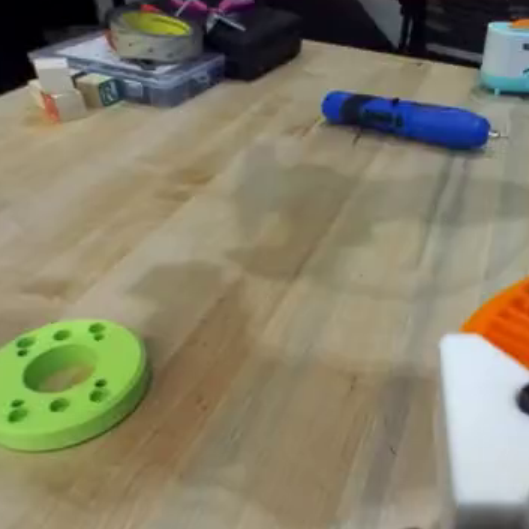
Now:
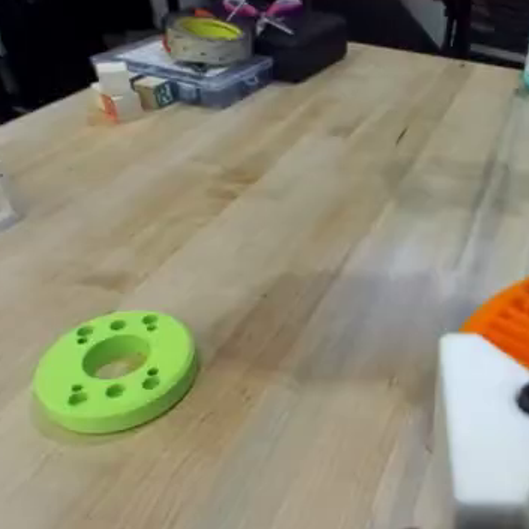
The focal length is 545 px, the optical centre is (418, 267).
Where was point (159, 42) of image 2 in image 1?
[103, 38]
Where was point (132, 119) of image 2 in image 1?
[74, 118]
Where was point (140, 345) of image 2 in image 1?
[86, 355]
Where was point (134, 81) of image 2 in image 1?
[76, 78]
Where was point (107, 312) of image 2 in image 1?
[49, 321]
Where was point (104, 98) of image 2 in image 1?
[43, 96]
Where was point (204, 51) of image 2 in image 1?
[151, 48]
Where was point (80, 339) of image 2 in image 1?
[20, 351]
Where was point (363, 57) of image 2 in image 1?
[318, 55]
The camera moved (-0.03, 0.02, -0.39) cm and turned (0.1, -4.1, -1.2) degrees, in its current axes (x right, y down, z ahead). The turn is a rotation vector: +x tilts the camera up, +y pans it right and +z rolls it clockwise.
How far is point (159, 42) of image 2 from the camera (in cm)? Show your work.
Same point in image 1: (103, 38)
Lens distortion: small
With the camera's turn undone = (103, 38) rotated by (-0.1, 4.1, 1.2) degrees = (158, 42)
Parallax in x = 158 - 159 = -1 px, too small to triangulate
Depth ~ 76.8 cm
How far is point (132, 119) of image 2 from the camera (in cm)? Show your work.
Same point in image 1: (74, 118)
Lens distortion: small
With the camera's turn undone = (74, 118) rotated by (-0.1, 4.1, 1.2) degrees = (129, 119)
Parallax in x = 129 - 132 = -3 px, too small to triangulate
Depth ~ 64.6 cm
